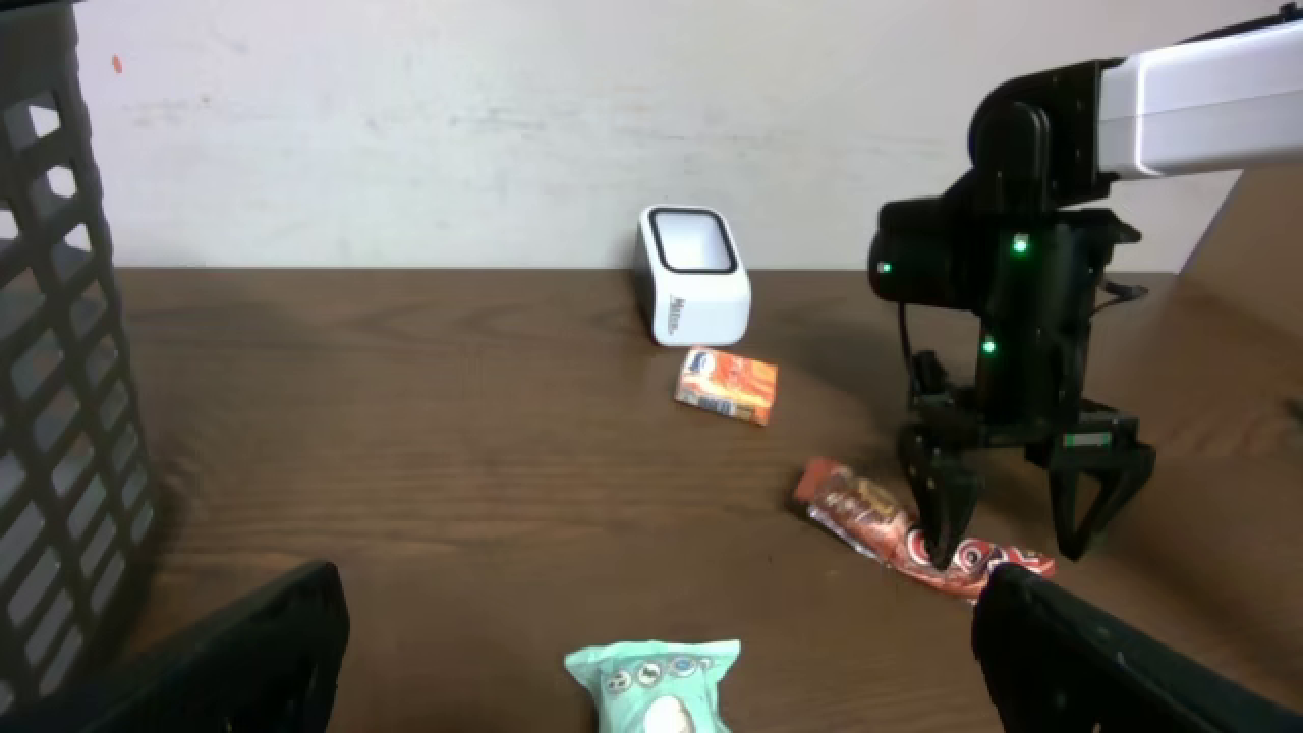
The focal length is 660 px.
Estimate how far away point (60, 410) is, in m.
0.23
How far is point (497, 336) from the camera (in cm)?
56.0
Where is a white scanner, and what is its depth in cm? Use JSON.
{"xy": [693, 273], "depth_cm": 56.4}
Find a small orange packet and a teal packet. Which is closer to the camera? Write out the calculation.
Small orange packet: pixel (727, 383), depth: about 51.7 cm
Teal packet: pixel (652, 685), depth: about 30.1 cm
Compare the depths: 30.1 < 51.7
Closer to the camera: teal packet
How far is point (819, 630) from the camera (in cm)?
37.1
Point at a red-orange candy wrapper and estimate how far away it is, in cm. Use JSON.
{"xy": [866, 508], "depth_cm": 41.3}
